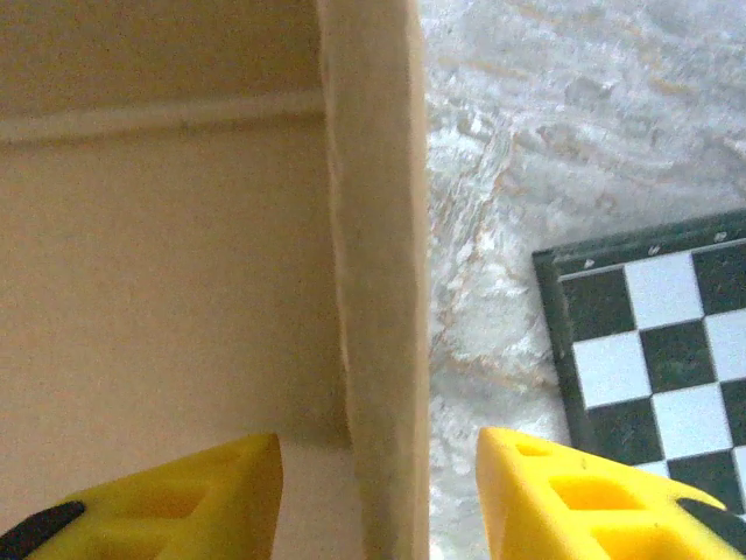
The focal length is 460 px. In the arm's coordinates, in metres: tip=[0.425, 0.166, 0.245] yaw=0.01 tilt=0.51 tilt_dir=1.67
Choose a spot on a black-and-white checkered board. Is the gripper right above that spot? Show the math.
Black-and-white checkered board: at (651, 338)
Where the gripper would land: (395, 354)
Error right in the picture ≈ 0.154 m
Error up in the picture ≈ 0.009 m
Picture right, in the arm's axes = (cos(yaw), sin(yaw)) = (cos(0.01), sin(0.01)) = (1.000, 0.010)
Picture up, in the arm's axes = (-sin(yaw), cos(yaw)) = (-0.010, 1.000)
Move = error right * picture right + error up * picture up = 0.154 * (1.000, 0.010) + 0.009 * (-0.010, 1.000) = (0.154, 0.011) m
New position = tip + move = (0.425, 0.166) + (0.154, 0.011) = (0.579, 0.177) m
Distance to move = sqrt(0.154^2 + 0.011^2) = 0.154 m
Lined up (within 0.02 m)? 0.154 >= 0.02, so no
